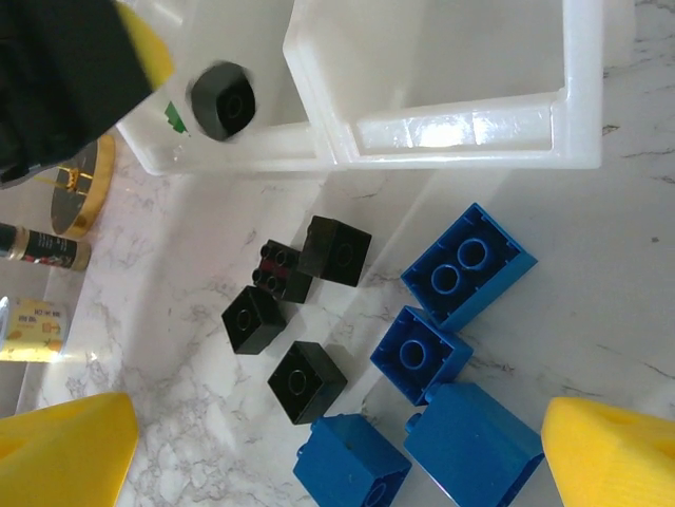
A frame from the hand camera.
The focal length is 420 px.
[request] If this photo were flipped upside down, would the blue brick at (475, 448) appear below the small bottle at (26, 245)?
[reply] No
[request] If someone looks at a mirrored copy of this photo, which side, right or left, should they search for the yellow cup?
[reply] Right
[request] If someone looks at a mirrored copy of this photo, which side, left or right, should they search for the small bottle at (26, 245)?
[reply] Right
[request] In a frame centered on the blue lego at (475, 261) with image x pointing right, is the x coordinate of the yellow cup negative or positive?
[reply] Negative
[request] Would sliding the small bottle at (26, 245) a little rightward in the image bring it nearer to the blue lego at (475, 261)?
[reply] Yes
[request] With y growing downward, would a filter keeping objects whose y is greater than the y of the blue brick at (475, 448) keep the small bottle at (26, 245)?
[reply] No
